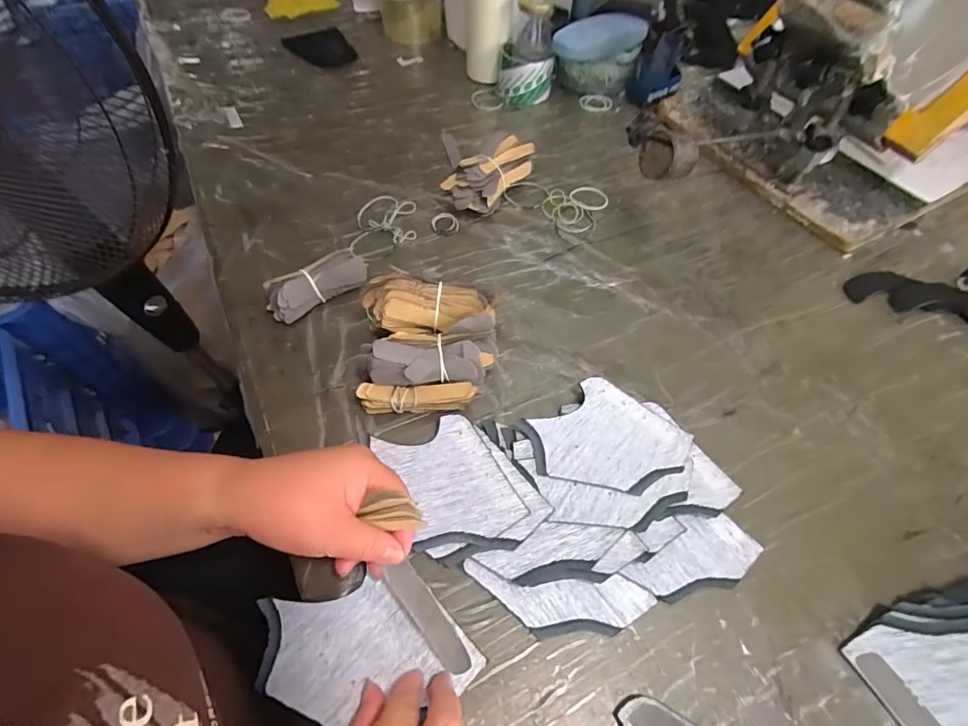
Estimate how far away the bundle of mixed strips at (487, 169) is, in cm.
57.1
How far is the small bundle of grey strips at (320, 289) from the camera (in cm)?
46.9
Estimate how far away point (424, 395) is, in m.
0.40
